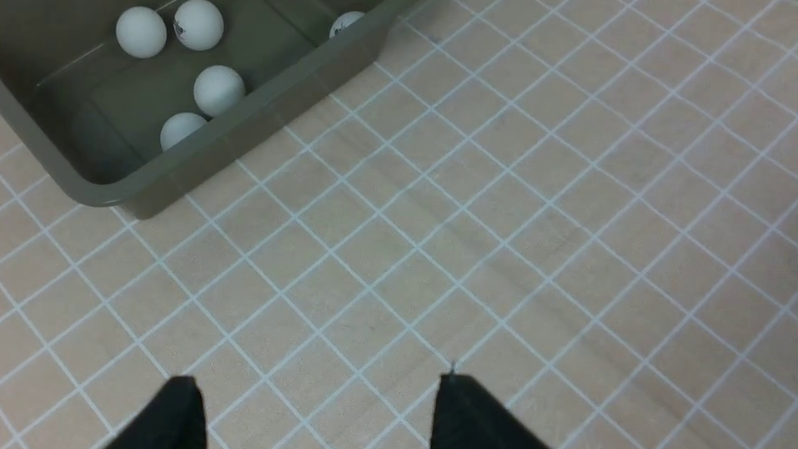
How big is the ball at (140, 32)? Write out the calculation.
Actual size ≈ 3.9 cm
Opposite edges: (124, 49), (158, 15)
Size in pixels = √((158 - 124)² + (49 - 15)²) = 48 px
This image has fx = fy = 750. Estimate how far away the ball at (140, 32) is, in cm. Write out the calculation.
Depth = focal length × actual size / size in pixels = 750 × 3.9 / 48 = 60.9 cm
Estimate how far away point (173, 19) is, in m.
0.647
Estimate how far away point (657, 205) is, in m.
0.542
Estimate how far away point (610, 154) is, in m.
0.563
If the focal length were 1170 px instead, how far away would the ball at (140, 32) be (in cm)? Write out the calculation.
Depth = focal length × actual size / size in pixels = 1170 × 3.9 / 48 = 95.1 cm
